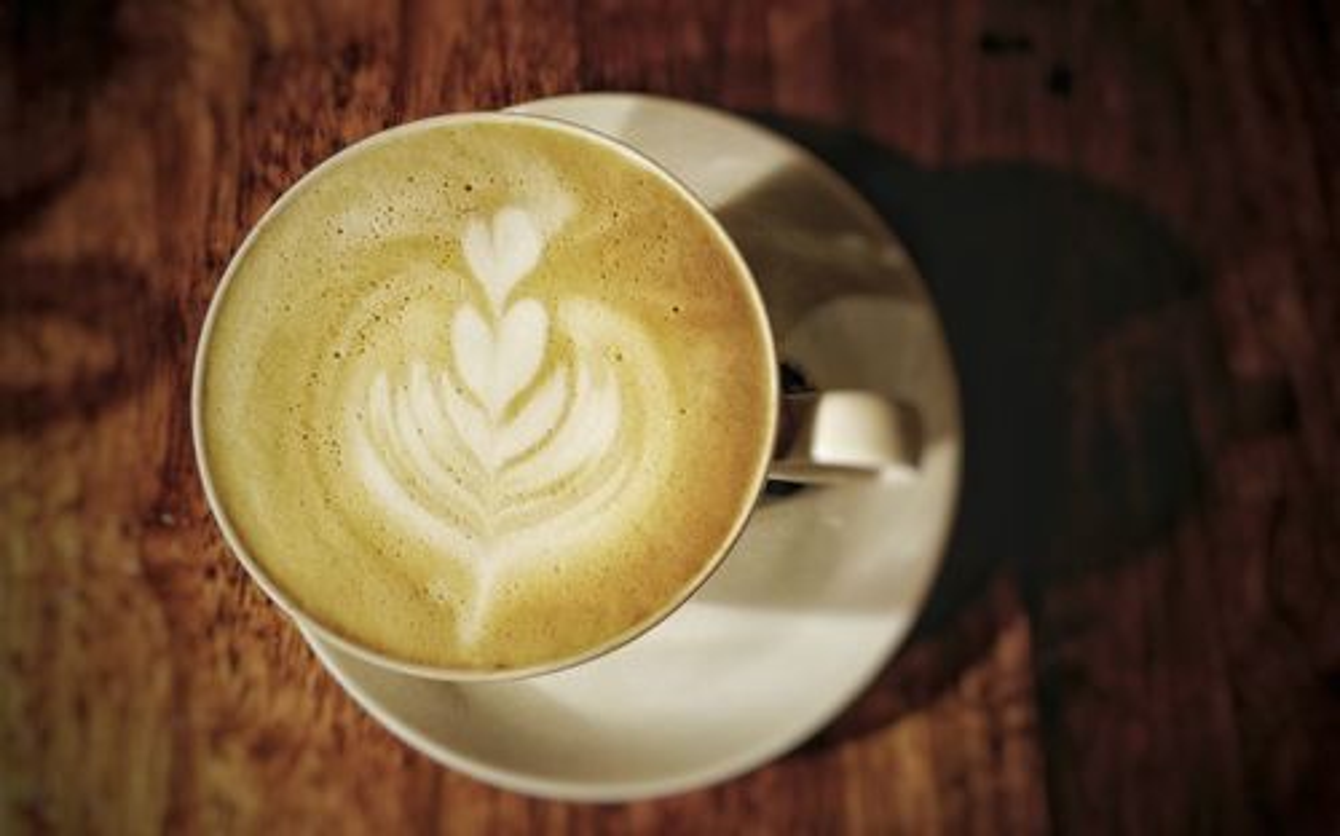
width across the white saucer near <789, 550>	5 inches.
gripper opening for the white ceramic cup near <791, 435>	3 inches.
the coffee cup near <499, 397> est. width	4 inches.
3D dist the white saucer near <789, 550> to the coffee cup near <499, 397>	3 inches.
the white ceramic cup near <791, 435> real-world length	5 inches.
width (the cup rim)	4 inches.
